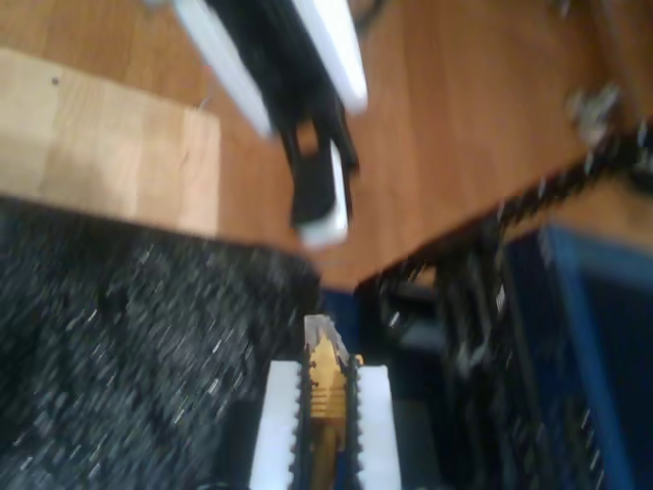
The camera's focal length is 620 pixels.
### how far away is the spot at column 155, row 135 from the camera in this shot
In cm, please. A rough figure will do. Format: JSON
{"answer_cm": 66}

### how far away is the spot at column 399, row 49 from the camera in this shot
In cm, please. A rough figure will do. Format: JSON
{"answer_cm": 211}

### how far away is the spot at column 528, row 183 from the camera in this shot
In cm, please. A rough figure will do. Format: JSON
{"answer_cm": 225}

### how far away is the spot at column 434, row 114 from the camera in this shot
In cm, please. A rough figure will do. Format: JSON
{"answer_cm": 208}

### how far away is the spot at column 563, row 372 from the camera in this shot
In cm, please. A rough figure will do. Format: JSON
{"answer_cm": 44}

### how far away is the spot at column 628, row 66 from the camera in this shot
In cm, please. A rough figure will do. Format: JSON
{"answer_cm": 276}

